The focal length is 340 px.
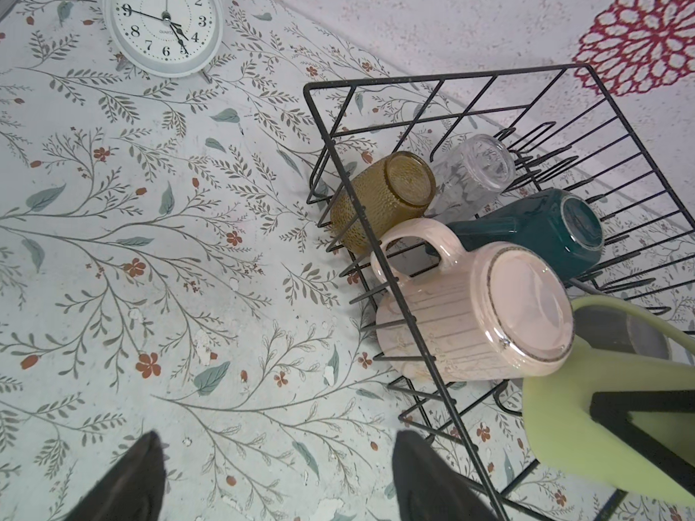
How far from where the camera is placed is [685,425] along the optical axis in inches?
7.77

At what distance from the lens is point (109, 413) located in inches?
8.43

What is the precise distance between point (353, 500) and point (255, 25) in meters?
0.483

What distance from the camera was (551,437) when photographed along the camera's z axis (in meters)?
0.242

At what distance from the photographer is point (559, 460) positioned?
0.799ft

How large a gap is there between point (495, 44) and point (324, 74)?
0.244 metres

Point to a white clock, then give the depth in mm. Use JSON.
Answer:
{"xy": [164, 17], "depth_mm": 261}

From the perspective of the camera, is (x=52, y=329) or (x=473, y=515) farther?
(x=52, y=329)

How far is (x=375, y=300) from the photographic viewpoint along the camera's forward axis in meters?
0.352

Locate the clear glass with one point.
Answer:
[474,172]

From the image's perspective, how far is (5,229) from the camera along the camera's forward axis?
8.43 inches

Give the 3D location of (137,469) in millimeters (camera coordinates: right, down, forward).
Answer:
(-48, 45, 71)

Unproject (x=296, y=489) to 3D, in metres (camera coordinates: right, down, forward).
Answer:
(-0.041, 0.168, 0.261)

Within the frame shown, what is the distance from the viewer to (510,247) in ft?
0.801

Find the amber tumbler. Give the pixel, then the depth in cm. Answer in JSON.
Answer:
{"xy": [383, 195], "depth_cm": 27.2}

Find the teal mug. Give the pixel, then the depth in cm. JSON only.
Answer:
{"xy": [548, 231], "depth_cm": 29.4}

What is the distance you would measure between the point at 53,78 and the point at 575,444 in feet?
1.574

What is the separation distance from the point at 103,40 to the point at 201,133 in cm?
13.1

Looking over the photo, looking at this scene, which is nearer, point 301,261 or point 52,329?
point 52,329

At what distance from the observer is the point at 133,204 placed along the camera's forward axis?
0.265 meters

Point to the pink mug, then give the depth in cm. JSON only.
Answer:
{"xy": [481, 319], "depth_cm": 22.3}

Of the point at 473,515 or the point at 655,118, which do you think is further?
the point at 655,118
